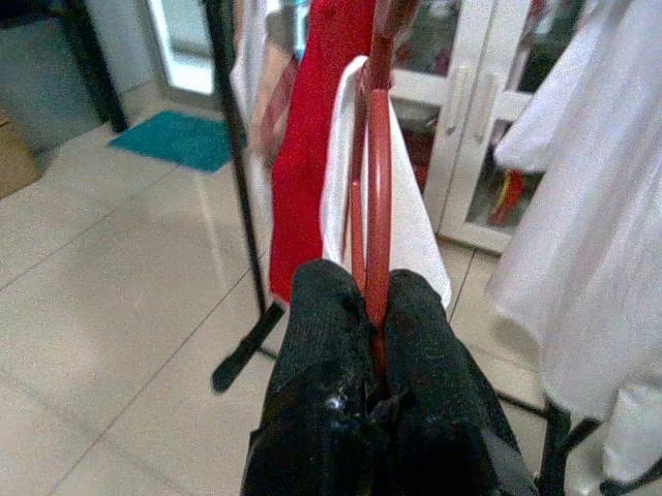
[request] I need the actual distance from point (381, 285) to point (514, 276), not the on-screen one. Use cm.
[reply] about 58.8 cm
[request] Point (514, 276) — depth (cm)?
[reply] about 60.6 cm
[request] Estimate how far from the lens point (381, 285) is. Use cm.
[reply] about 8.0 cm
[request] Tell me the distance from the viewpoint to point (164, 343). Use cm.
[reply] about 94.7 cm
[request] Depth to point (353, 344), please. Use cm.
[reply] about 6.8 cm
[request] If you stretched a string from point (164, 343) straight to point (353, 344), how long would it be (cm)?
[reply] about 98.1 cm
